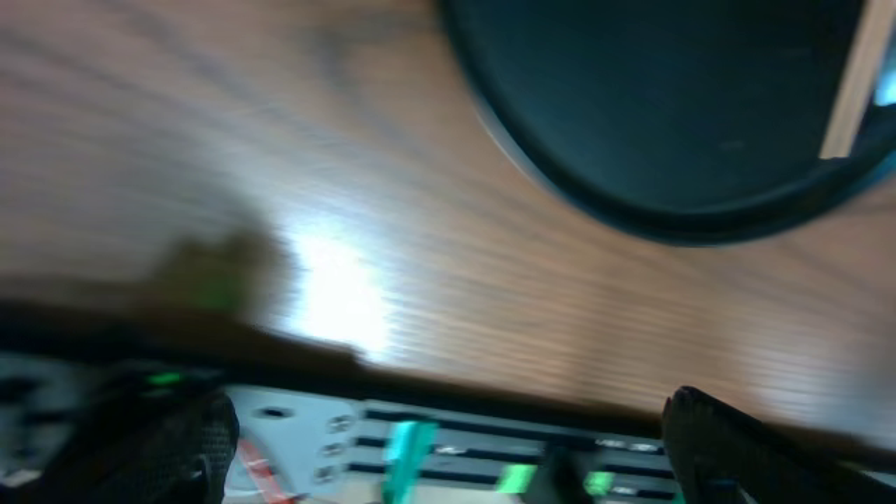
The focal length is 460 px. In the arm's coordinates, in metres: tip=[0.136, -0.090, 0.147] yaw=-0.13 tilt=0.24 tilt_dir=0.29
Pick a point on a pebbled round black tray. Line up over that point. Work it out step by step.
Pebbled round black tray: pixel (658, 100)
Where the gripper would land: (382, 212)
Offset right in the image ≈ 0.150 m
Offset up in the image ≈ 0.058 m
Image right, in the arm's axes = (cos(yaw), sin(yaw)) = (cos(-0.13), sin(-0.13)) = (0.992, -0.130)
Image up, in the arm's axes = (-sin(yaw), cos(yaw)) = (0.130, 0.992)
Move = offset right × image right + offset up × image up = 0.150 × (0.992, -0.130) + 0.058 × (0.130, 0.992) = (0.156, 0.038) m
Goal = tip + move = (0.136, -0.090) + (0.156, 0.038) = (0.292, -0.052) m
Length of the move = √(0.156² + 0.038²) = 0.161 m
Already lined up (within 0.02 m)? 0.161 ≥ 0.02, so no
